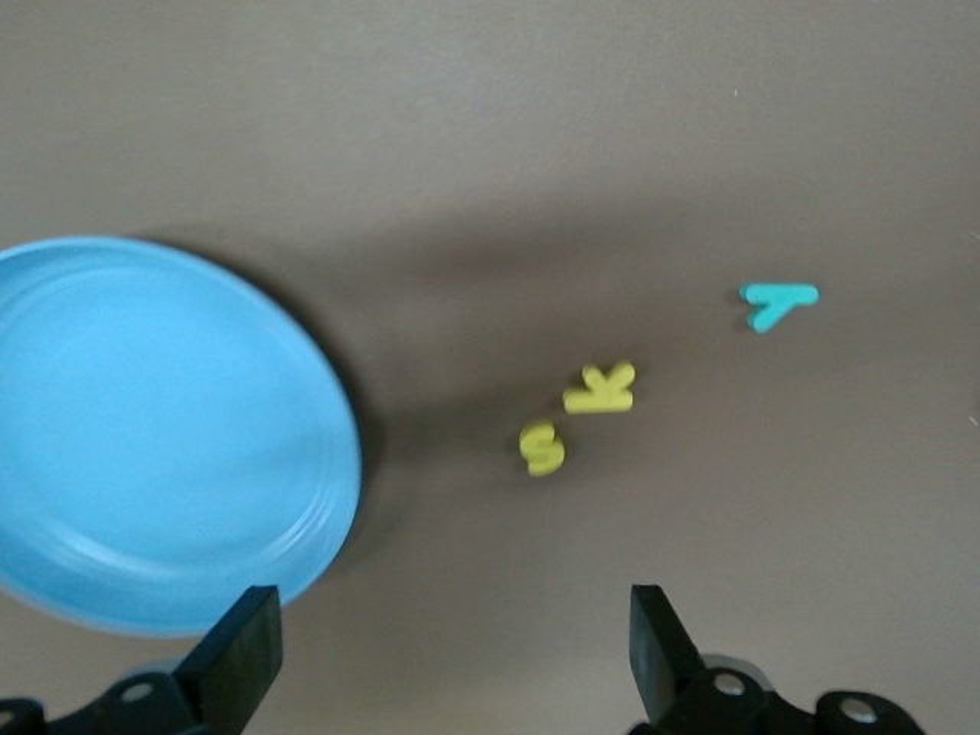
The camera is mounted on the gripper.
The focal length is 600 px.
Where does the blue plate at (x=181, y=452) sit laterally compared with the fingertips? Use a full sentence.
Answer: The lateral shift required before the jaws line up with the blue plate at (x=181, y=452) is 14.1 cm to the left.
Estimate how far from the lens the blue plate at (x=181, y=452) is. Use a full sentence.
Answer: The blue plate at (x=181, y=452) lies at roughly 28.5 cm from the camera.
